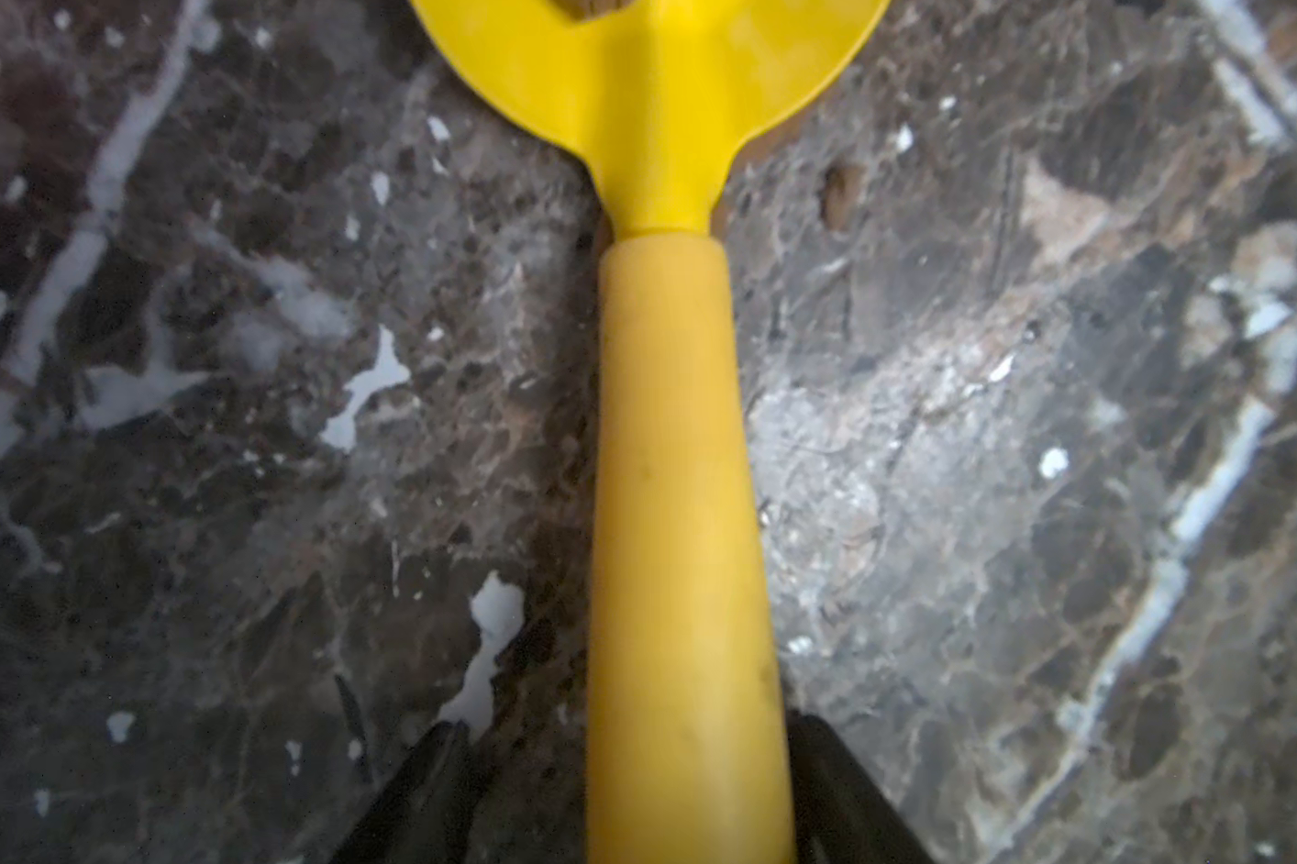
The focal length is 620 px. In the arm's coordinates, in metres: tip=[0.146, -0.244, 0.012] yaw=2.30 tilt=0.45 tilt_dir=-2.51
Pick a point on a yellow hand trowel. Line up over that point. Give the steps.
Yellow hand trowel: pixel (655, 86)
Spot straight below the gripper: (618, 742)
Error right in the image ≈ 0.006 m
Error up in the image ≈ 0.089 m
Image right, in the arm's axes = (cos(yaw), sin(yaw)) = (cos(2.30), sin(2.30)) = (-0.666, 0.746)
Image up, in the arm's axes = (-sin(yaw), cos(yaw)) = (-0.746, -0.666)
Move = error right × image right + error up × image up = 0.006 × (-0.666, 0.746) + 0.089 × (-0.746, -0.666) = (-0.070, -0.055) m
Target = tip + move = (0.146, -0.244) + (-0.070, -0.055) = (0.076, -0.299) m
Length of the move = √((-0.070)² + (-0.055)²) = 0.089 m
Already lined up (within 0.02 m)? 0.089 ≥ 0.02, so no
